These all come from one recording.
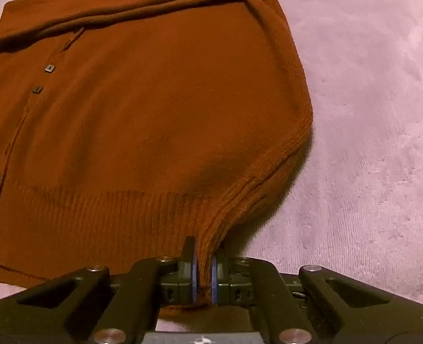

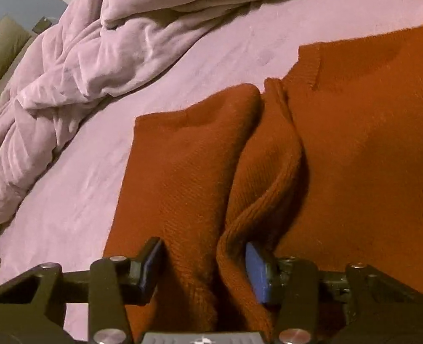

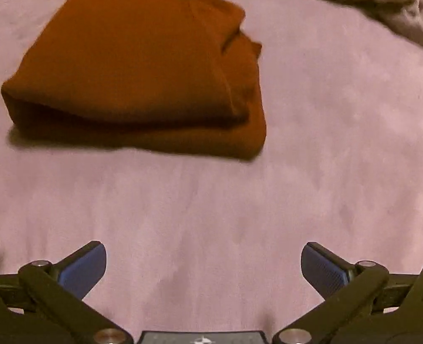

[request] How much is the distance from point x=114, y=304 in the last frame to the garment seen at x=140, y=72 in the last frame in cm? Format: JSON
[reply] {"answer_cm": 17.4}
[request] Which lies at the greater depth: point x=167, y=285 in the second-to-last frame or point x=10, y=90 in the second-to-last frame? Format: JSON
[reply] {"answer": "point x=10, y=90 in the second-to-last frame"}
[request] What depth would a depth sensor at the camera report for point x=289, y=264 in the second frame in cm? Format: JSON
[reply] {"answer_cm": 9.7}
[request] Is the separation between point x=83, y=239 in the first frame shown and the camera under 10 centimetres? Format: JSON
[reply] {"answer": false}
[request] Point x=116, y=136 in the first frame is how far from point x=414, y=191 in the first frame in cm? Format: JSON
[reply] {"answer_cm": 19.0}
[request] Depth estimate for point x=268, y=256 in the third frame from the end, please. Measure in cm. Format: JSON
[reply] {"answer_cm": 15.0}
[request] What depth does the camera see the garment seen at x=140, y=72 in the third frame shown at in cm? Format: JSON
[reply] {"answer_cm": 23.9}
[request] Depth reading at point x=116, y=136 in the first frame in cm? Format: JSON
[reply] {"answer_cm": 20.8}
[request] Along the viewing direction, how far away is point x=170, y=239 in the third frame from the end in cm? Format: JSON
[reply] {"answer_cm": 16.6}
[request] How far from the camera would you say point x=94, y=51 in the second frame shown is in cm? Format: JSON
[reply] {"answer_cm": 53.4}
